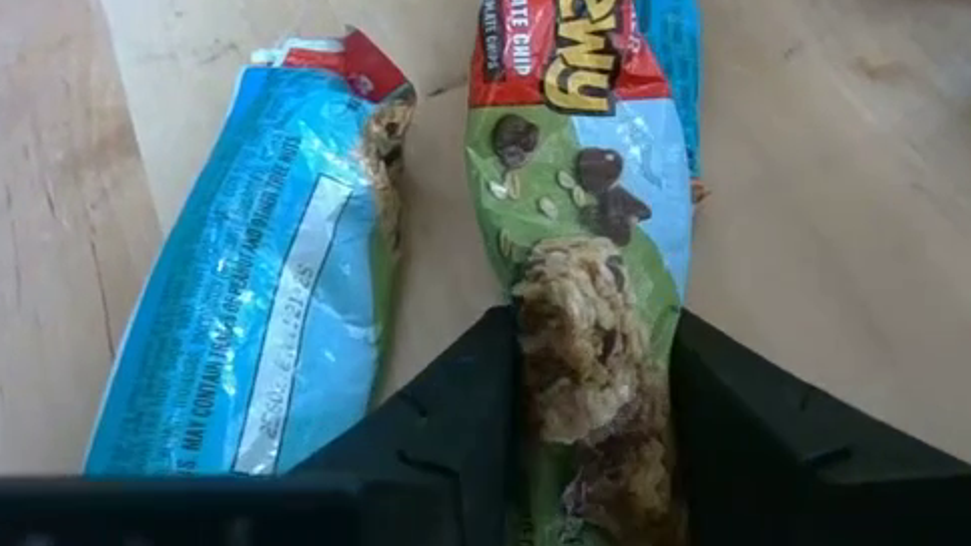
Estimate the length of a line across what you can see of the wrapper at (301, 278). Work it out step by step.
Actual size ≈ 3.5 cm
Opposite edges: (169, 234), (389, 308)
Size in pixels = √((389 − 169)² + (308 − 234)²) = 232 px
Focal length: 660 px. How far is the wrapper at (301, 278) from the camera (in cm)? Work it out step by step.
Distance = focal length × actual size / size in pixels = 660 × 3.5 / 232 = 10.0 cm
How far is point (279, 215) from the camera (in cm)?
9.8
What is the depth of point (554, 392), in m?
0.083
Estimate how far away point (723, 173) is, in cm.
12.4
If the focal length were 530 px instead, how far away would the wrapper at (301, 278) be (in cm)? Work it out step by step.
Distance = focal length × actual size / size in pixels = 530 × 3.5 / 232 = 8.0 cm
